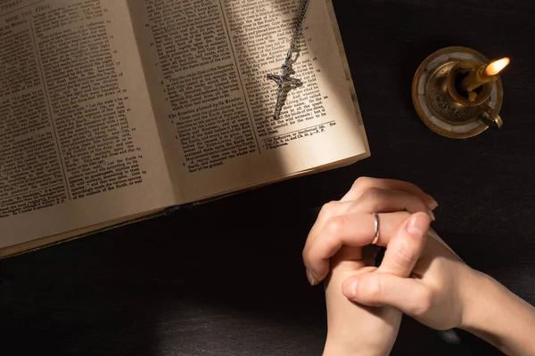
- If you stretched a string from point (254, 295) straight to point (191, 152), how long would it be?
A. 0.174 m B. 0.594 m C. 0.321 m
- A.
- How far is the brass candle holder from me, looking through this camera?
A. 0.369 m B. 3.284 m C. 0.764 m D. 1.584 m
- C.
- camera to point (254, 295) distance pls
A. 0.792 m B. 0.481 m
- A.
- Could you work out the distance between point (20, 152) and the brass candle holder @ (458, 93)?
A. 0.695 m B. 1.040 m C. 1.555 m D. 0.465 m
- D.
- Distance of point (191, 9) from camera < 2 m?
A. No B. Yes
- B.
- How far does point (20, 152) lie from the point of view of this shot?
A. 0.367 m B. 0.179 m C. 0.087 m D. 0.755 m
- D.
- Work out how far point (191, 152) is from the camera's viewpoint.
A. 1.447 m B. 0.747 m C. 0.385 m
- B.
